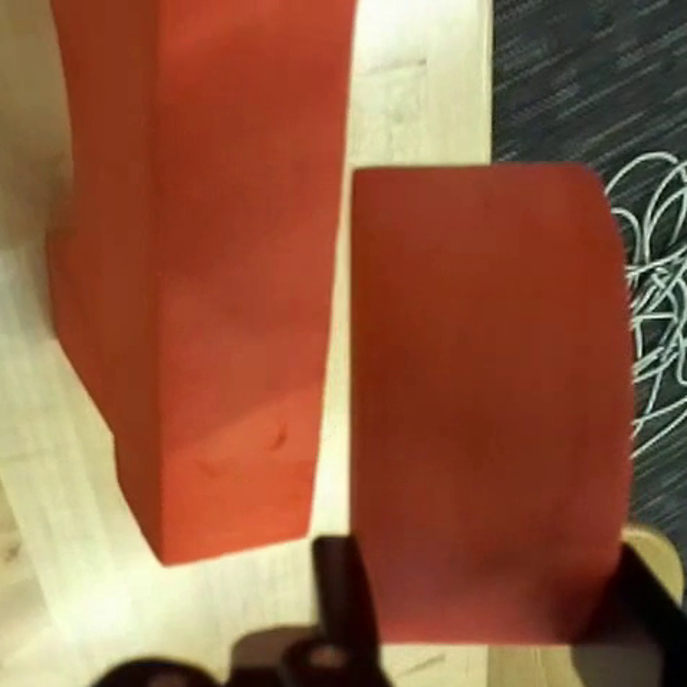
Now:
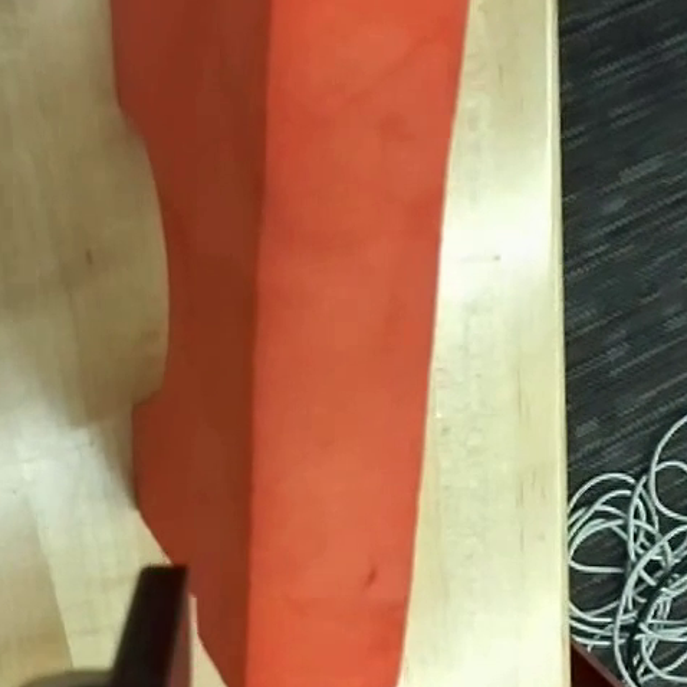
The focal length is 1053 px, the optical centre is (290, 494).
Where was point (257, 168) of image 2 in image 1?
[146, 41]
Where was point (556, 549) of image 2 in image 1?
hidden
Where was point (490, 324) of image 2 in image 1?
[413, 132]
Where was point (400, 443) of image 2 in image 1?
[306, 312]
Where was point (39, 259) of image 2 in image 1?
out of view
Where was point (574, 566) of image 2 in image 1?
hidden
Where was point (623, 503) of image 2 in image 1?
hidden
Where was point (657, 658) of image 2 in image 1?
hidden
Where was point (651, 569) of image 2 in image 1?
hidden
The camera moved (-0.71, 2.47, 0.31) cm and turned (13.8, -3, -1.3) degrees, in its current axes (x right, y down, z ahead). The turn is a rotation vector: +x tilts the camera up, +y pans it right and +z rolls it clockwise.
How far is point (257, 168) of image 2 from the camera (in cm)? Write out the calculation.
In image 1: (146, 41)
Lens distortion: small
With the camera's turn undone = (146, 41) rotated by (-13.8, 3, 1.3) degrees = (217, 318)
Parallax in y = 318 − 168 = 150 px
Pixels from centre = 318 − 494 = -176 px
Depth = (focal length × move down − pixels from centre × move ahead) ÷ parallax = (1053 × 2.47 − (-176) × 0.31) ÷ 150 = (2600.91 − (-54.56)) ÷ 150 = 2655.47 ÷ 150 = 17.7 cm
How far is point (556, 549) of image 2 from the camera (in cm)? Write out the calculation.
In image 1: hidden, so can't triangulate
Depth by eye ≈ 38.5 cm
